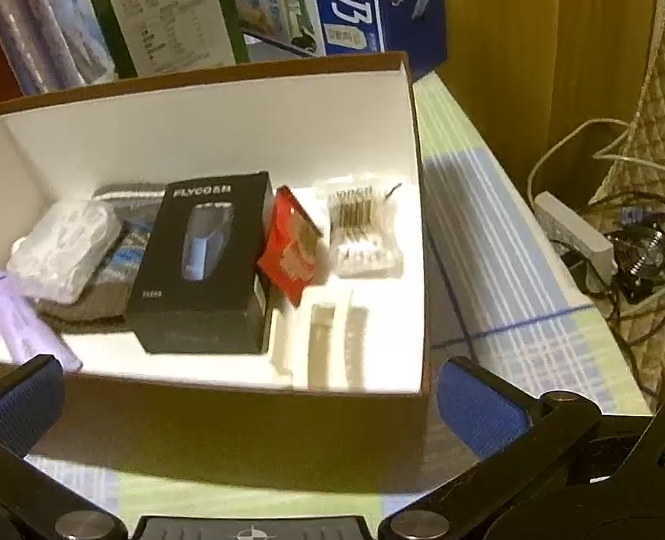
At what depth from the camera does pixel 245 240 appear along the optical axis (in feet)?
1.182

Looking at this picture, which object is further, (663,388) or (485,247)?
(663,388)

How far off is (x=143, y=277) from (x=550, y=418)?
1.005 ft

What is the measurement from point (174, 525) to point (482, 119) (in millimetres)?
817

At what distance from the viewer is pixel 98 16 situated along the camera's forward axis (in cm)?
40.1

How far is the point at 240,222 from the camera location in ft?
1.222

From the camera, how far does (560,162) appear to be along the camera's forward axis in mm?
876

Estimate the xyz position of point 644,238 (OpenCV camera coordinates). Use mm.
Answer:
(462, -36, 751)

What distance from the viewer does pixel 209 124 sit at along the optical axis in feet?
1.330

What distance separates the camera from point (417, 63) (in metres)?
0.531

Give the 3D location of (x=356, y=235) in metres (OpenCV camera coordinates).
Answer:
(0.016, -0.022, 0.377)

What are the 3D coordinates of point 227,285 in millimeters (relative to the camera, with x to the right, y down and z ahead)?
(-63, 9, 338)

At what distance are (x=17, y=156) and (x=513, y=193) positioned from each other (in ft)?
1.362

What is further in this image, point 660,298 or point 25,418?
point 660,298

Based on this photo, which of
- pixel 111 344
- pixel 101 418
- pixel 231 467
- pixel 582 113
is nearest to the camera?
pixel 101 418

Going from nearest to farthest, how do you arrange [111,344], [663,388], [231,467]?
[231,467]
[111,344]
[663,388]

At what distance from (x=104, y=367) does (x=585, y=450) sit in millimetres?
339

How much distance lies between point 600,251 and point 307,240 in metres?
0.465

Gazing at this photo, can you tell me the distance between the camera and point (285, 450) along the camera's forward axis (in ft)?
0.814

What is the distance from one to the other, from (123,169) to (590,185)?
794 mm

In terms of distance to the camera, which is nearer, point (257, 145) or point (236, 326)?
point (236, 326)

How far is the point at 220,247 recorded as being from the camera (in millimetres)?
360

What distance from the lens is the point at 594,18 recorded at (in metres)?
0.724
